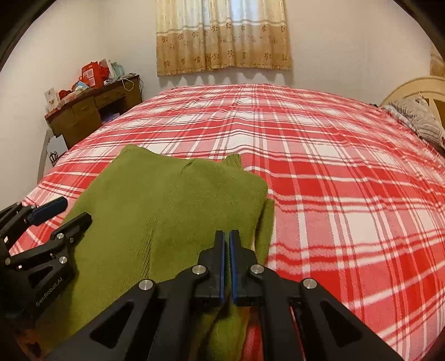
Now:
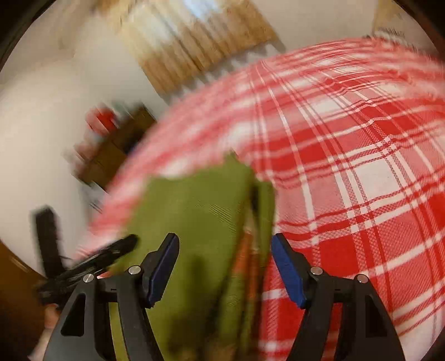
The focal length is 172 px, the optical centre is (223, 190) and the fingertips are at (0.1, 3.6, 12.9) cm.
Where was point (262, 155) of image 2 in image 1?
[261, 171]
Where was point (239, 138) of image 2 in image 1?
[238, 147]
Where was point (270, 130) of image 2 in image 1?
[272, 152]
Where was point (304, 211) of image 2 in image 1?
[297, 238]
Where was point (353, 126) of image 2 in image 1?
[349, 177]
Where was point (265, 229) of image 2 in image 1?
[263, 247]
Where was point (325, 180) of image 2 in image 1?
[319, 215]
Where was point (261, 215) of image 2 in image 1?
[262, 232]
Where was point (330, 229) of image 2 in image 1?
[320, 261]
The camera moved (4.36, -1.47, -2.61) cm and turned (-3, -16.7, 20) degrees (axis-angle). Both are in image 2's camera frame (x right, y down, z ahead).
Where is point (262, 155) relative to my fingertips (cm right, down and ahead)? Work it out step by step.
Same point in image 1: (261, 171)
Lens distortion: small
Without the rotation = (261, 171) rotated by (3, 16.7, -20) degrees = (306, 137)
Parallax in x = 306 - 262 = 44 px
Pixels from centre = 306 - 223 = 83 px
Depth = (focal length × move right - pixels from centre × move ahead) / parallax = (172 × 4.36 - 83 × (-2.61)) / 44 = (749.92 - (-216.63)) / 44 = 966.55 / 44 = 22.0 cm
Right of the camera ≈ 5.1 cm
Down from the camera ≈ -4.8 cm
Offset = (right, down, depth) - fingertips = (5.1, -4.8, 22.0) - (0.1, 3.6, 12.9) = (5.0, -8.4, 9.1) cm
Between the fingers? no
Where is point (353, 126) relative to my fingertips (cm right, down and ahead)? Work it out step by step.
Same point in image 1: (349, 177)
Lens distortion: large, but it has little effect on this depth
Without the rotation = (349, 177) rotated by (3, 16.7, -20) degrees = (432, 95)
Parallax in x = 432 - 353 = 79 px
Pixels from centre = 432 - 223 = 209 px
Depth = (focal length × move right - pixels from centre × move ahead) / parallax = (172 × 4.36 - 209 × (-2.61)) / 79 = (749.92 - (-545.49)) / 79 = 1295.41 / 79 = 16.4 cm
Right of the camera ≈ 16.8 cm
Down from the camera ≈ -8.4 cm
Offset = (right, down, depth) - fingertips = (16.8, -8.4, 16.4) - (0.1, 3.6, 12.9) = (16.7, -12.0, 3.5) cm
Between the fingers? no
